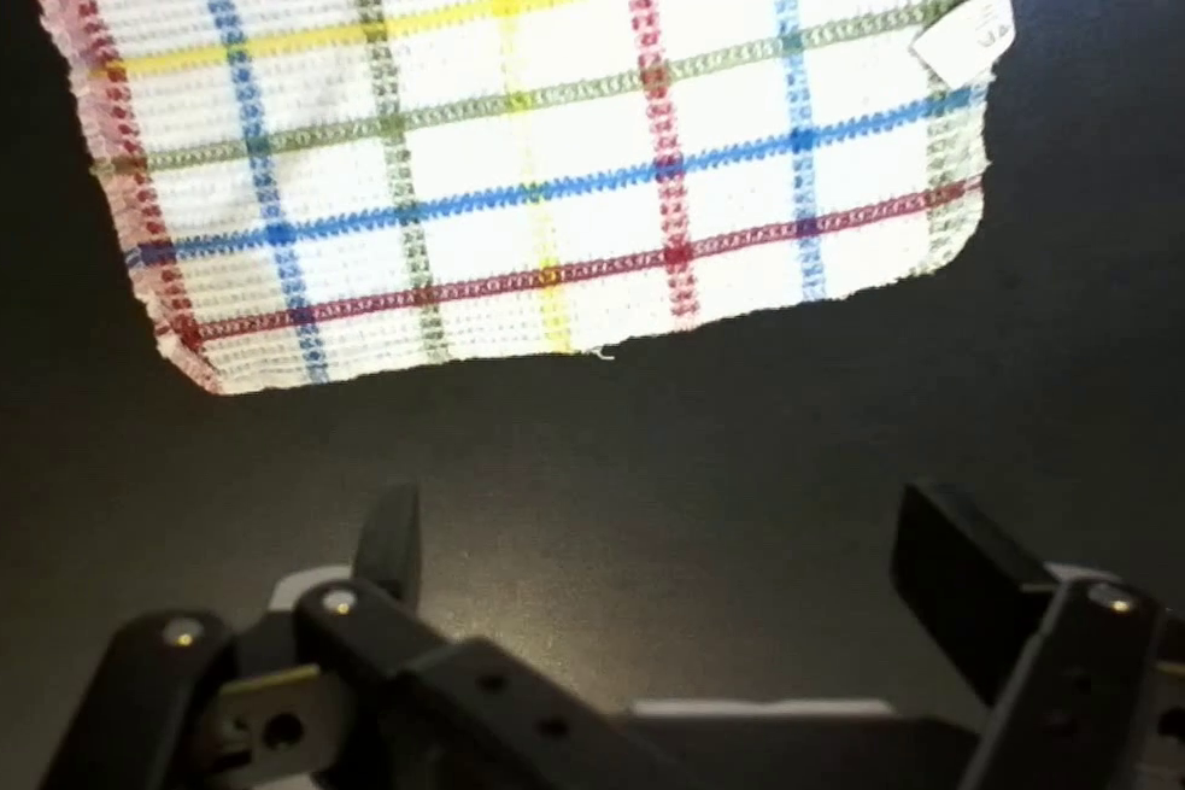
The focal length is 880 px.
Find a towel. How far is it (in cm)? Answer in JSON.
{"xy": [540, 181], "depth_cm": 28.8}
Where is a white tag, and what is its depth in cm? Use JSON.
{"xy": [962, 44], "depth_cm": 26.7}
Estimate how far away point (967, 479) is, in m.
0.34
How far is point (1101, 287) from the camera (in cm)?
31.2
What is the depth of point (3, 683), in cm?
37.4
